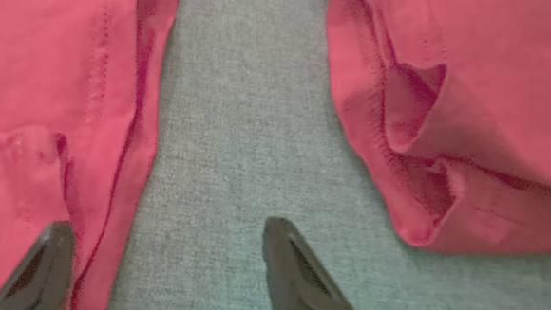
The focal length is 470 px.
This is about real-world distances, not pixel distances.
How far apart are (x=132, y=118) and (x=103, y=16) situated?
5.0 centimetres

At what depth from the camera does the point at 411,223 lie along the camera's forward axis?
148 millimetres

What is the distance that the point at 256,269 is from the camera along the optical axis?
0.420 feet

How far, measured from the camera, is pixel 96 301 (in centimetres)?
10.5

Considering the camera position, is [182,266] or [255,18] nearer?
[182,266]

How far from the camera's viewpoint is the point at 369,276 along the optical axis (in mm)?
138

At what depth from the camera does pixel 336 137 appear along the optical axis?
0.166 m

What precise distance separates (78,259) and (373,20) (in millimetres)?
124

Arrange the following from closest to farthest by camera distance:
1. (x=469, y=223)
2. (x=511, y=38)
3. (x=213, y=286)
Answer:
(x=213, y=286), (x=469, y=223), (x=511, y=38)

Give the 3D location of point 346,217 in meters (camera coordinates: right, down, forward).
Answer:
(0.020, 0.019, 0.147)

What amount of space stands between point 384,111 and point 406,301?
61 mm

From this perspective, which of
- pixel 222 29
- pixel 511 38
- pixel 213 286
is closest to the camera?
pixel 213 286

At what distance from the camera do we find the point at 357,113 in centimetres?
16.4

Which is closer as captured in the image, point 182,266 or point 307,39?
point 182,266

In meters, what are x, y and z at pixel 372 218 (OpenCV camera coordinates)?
(0.028, 0.019, 0.150)

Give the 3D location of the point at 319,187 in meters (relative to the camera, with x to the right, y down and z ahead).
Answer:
(0.013, 0.010, 0.151)

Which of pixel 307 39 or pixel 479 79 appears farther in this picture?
pixel 307 39

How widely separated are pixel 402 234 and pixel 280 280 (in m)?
0.063

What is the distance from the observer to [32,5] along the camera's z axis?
6.47 inches

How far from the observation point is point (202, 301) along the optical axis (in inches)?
4.63

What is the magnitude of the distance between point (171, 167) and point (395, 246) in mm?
70

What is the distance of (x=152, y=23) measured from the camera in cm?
17.3

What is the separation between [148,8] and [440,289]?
0.138 meters
